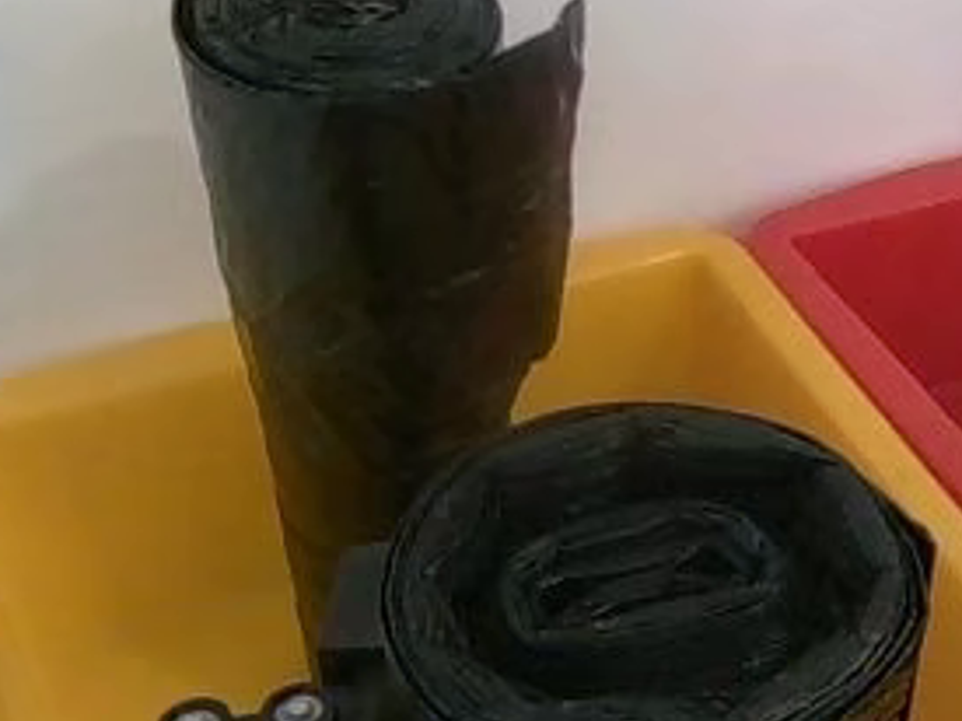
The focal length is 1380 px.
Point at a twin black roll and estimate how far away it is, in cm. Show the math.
Position in the image: (617, 705)
Edge pixels: (398, 674), (926, 610)
Apparent size = √((926 - 398)² + (674 - 610)²) = 532 px
True size ≈ 5.4 cm
Distance = focal length × true size / apparent size = 1380 × 5.4 / 532 = 14.0 cm
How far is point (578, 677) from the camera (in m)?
0.134
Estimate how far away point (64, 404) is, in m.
0.279
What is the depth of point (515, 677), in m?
0.135
